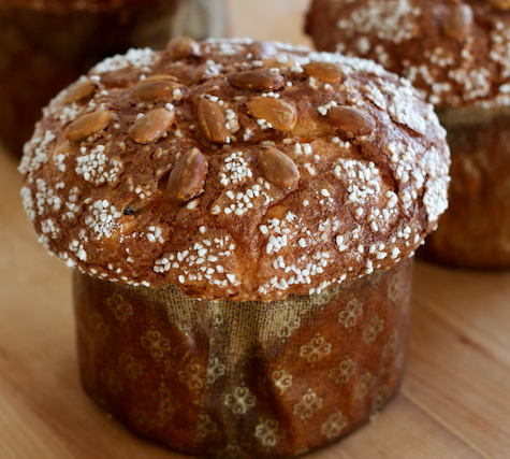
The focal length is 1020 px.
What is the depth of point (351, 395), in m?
0.46
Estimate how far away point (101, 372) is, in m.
0.47
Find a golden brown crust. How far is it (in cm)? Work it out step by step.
Pixel: (230, 182)
Opposite edges: (27, 182), (446, 166)
Apparent size = √((446 - 27)² + (182 - 166)²) = 419 px
Real size ≈ 16.6 cm
Distance from the camera = focal length × real size / apparent size = 1020 × 16.6 / 419 = 40.4 cm
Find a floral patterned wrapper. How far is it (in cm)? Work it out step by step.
Pixel: (245, 363)
Opposite edges: (81, 367), (403, 357)
Apparent size = √((403 - 81)² + (367 - 357)²) = 322 px
Real size ≈ 13.9 cm
Distance from the camera = focal length × real size / apparent size = 1020 × 13.9 / 322 = 44.0 cm
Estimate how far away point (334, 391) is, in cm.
44.9
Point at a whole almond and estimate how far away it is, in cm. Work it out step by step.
Pixel: (256, 81)
Opposite edges: (227, 80), (283, 81)
Apparent size = √((283 - 227)² + (81 - 80)²) = 56 px
Real size ≈ 2.3 cm
Distance from the camera = focal length × real size / apparent size = 1020 × 2.3 / 56 = 41.9 cm
